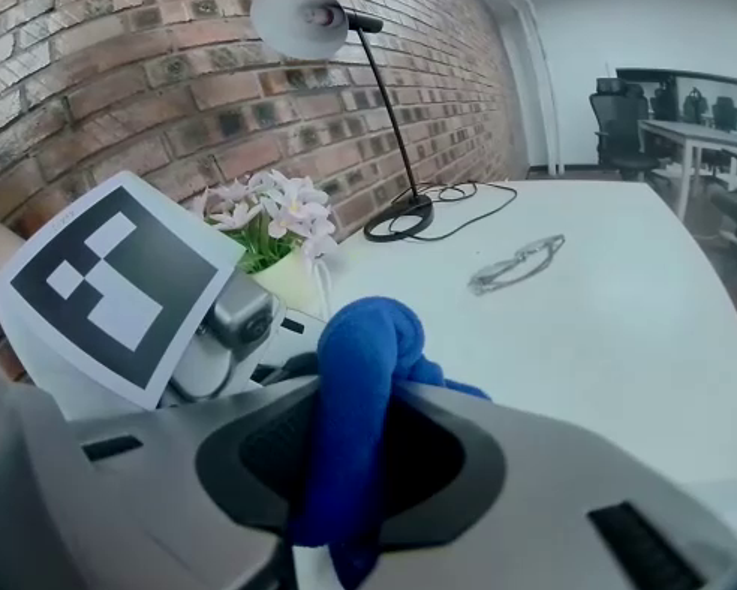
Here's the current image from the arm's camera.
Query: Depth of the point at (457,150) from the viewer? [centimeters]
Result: around 82.4 cm
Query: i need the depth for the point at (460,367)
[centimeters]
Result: around 17.6 cm
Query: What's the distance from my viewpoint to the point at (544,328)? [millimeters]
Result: around 171 mm
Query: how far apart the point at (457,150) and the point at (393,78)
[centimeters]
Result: around 47.1 cm
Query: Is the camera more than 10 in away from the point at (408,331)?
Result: no
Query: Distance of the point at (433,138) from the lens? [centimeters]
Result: around 67.3 cm
